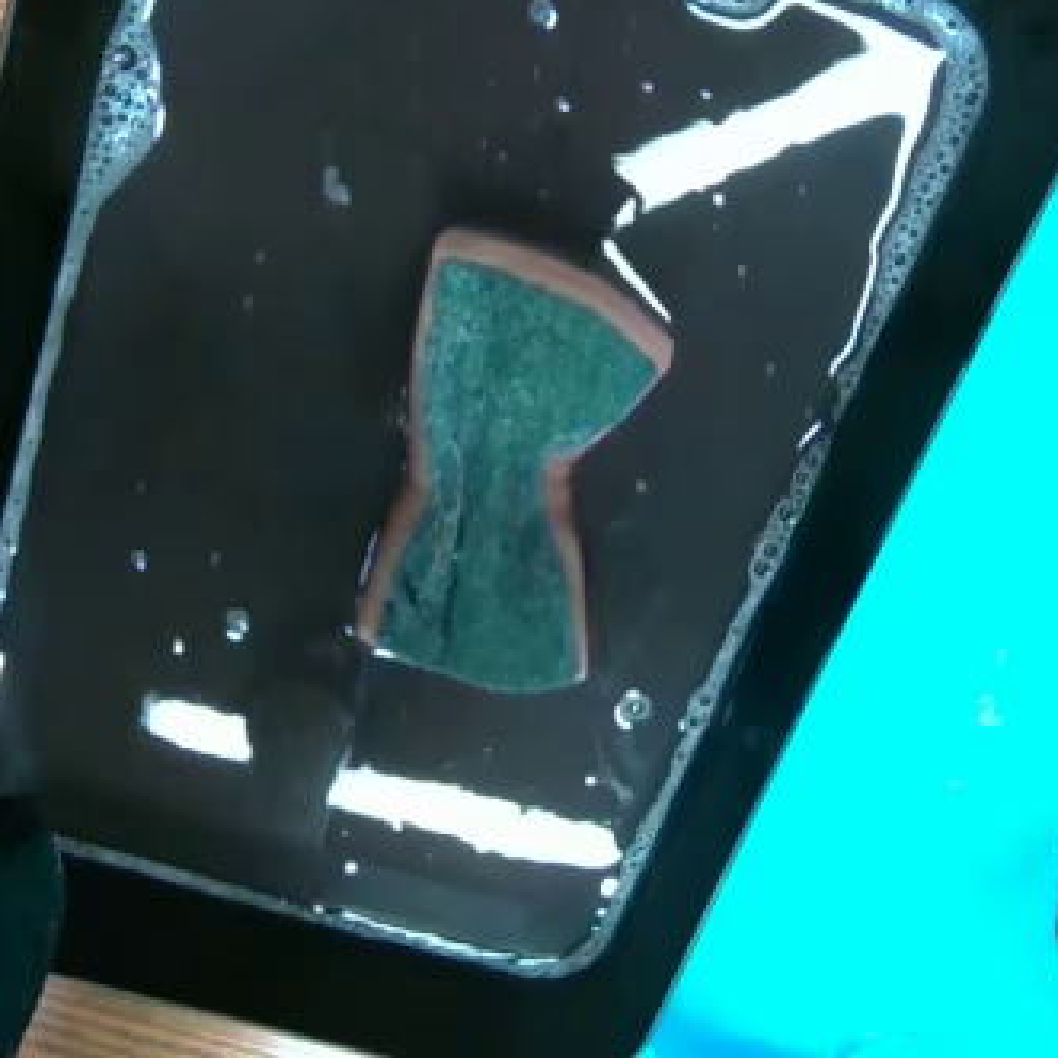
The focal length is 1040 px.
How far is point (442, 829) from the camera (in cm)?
26.6
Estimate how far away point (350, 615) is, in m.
0.248
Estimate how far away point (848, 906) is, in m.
0.283
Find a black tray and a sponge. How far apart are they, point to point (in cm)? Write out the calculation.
Black tray: pixel (180, 944), depth: about 25.0 cm
Sponge: pixel (541, 353), depth: about 20.8 cm
Offset in the image plane: about 16.3 cm
Depth offset = 25.0 - 20.8 = 4.2 cm
Straight-line distance = sqrt(offset in the image plane^2 + depth offset^2) = sqrt(16.3^2 + 4.2^2) = 16.8 cm
